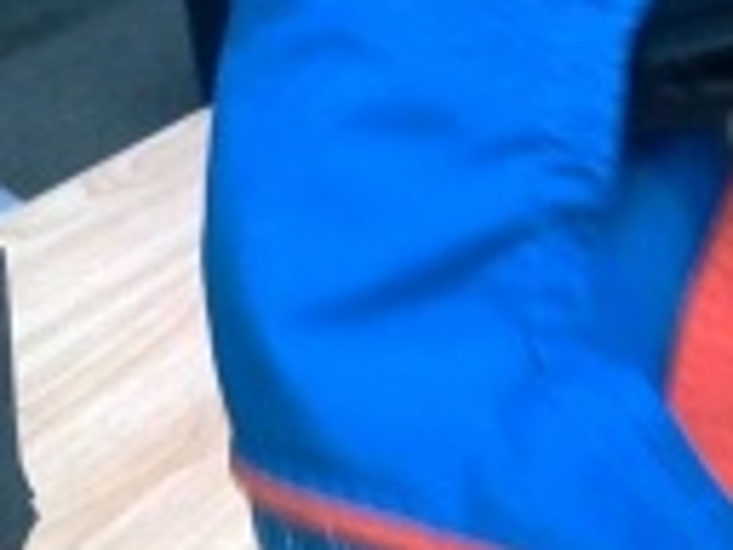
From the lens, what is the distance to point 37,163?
183.9 cm

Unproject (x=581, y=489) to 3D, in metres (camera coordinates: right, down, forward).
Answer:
(0.016, 0.016, 0.093)

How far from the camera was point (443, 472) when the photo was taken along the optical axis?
9.1 cm

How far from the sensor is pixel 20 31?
87.84 inches

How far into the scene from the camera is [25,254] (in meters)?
0.587

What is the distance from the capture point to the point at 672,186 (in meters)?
0.147

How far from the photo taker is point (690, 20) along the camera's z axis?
0.464 ft

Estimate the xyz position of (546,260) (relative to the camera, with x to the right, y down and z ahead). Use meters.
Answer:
(0.015, -0.001, 0.106)

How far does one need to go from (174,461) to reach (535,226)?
0.384 meters

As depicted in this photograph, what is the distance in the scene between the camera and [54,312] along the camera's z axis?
551 mm

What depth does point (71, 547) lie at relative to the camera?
0.439 metres

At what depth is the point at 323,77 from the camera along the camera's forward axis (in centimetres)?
11.0

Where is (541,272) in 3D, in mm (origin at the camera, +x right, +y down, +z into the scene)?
(15, 0, 105)
